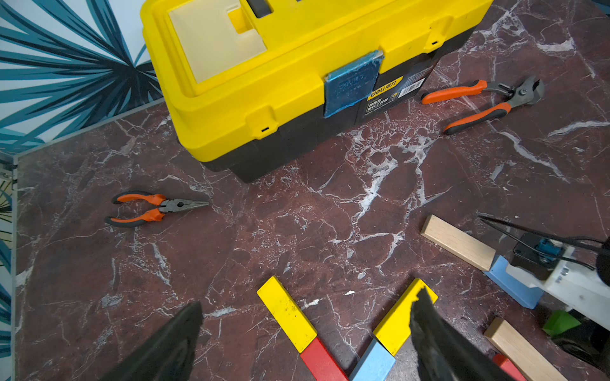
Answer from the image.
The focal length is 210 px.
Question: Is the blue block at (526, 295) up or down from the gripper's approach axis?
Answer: down

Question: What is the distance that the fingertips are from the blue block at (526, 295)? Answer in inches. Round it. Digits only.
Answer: 13

